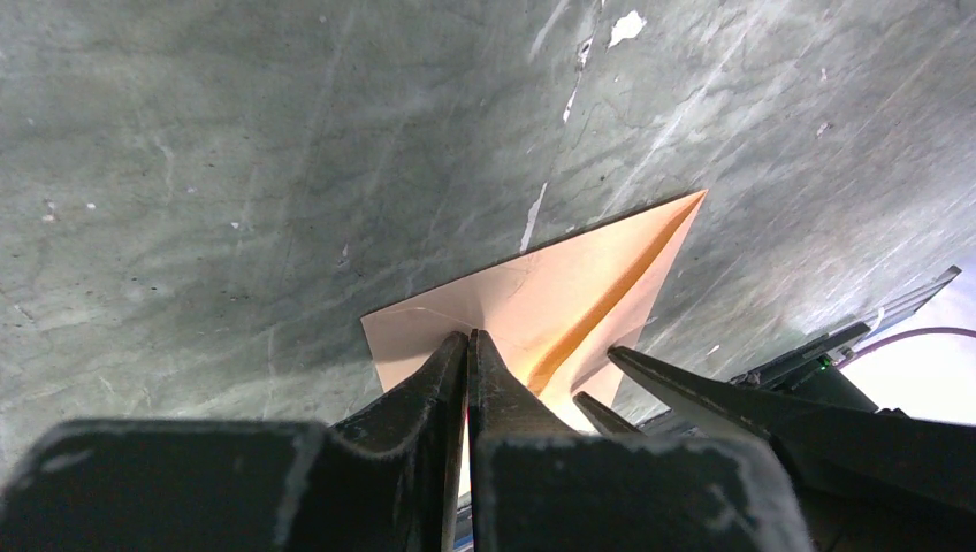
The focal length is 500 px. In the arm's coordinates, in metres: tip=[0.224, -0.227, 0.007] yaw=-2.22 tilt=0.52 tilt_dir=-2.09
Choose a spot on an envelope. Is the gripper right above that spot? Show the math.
Envelope: pixel (561, 304)
Where the gripper would land: (463, 332)
Offset right in the picture ≈ 0.035 m
Offset up in the picture ≈ -0.005 m, ignoring height (the point only appears above the landing spot because of the viewpoint)
Picture right, in the arm's axes = (cos(yaw), sin(yaw)) = (cos(-2.22), sin(-2.22)) = (-0.605, -0.797)
Picture up, in the arm's axes = (-sin(yaw), cos(yaw)) = (0.797, -0.605)
Move = offset right × picture right + offset up × picture up = 0.035 × (-0.605, -0.797) + (-0.005) × (0.797, -0.605) = (-0.025, -0.025) m
Goal = tip + move = (0.224, -0.227) + (-0.025, -0.025) = (0.199, -0.252) m
Length of the move = √((-0.025)² + (-0.025)²) = 0.035 m
Lined up (within 0.02 m)? 0.035 ≥ 0.02, so no
